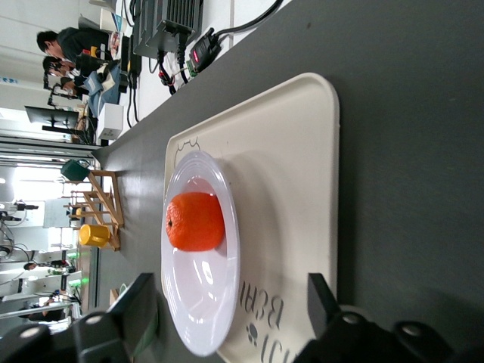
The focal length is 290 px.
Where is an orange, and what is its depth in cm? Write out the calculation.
Position in the image: (195, 226)
Opposite edges: (195, 192), (195, 250)
Size in pixels = 250 − 192 = 58 px
Physical size ≈ 6.4 cm
Depth = focal length × physical size / size in pixels = 290 × 6.4 / 58 = 32.0 cm
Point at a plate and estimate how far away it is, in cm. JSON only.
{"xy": [200, 280], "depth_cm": 38.0}
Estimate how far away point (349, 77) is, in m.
0.208
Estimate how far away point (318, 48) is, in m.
0.235
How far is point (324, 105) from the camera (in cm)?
22.4
